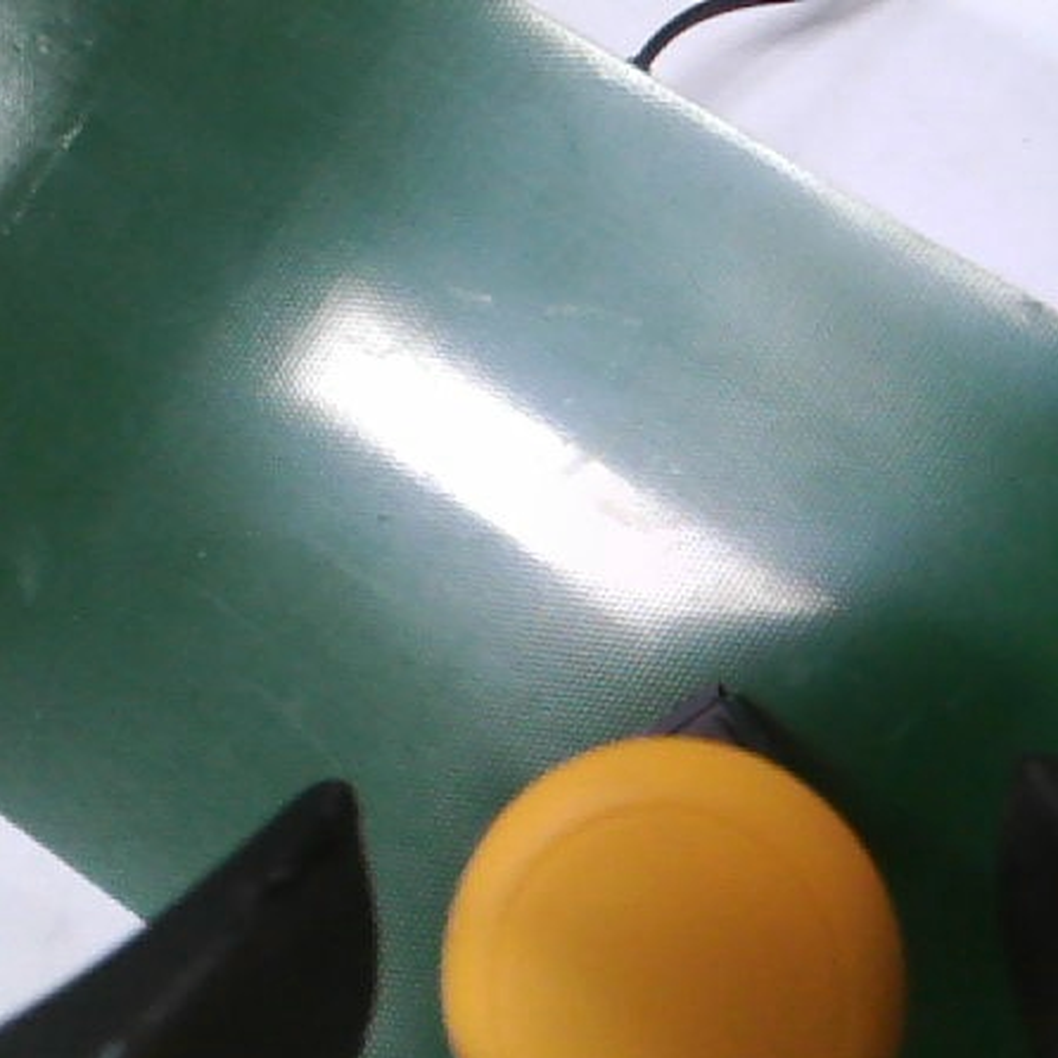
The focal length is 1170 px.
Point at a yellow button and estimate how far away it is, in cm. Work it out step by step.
Position in the image: (674, 940)
Opposite edges: (447, 938), (897, 938)
Apparent span = 897 − 447 = 450 px
True span ≈ 3.6 cm
Depth = focal length × true span ÷ apparent span = 1170 × 3.6 ÷ 450 = 9.4 cm
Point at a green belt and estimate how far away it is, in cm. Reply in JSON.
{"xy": [518, 357], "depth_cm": 17.5}
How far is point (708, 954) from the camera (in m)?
0.09
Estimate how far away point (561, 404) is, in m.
0.17
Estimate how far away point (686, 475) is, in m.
0.17
